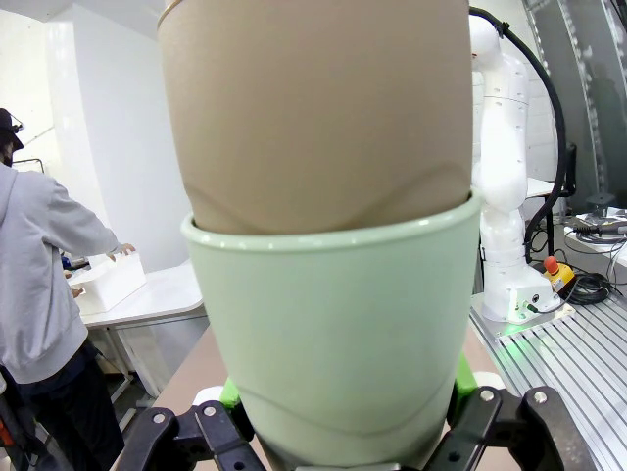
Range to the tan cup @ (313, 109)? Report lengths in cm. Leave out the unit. 6
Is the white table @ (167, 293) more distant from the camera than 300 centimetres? no
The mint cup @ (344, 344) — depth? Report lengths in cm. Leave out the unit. 7
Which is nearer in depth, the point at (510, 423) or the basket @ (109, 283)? point at (510, 423)
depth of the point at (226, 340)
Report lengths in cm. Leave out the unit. 8
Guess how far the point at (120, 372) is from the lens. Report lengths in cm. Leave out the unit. 229
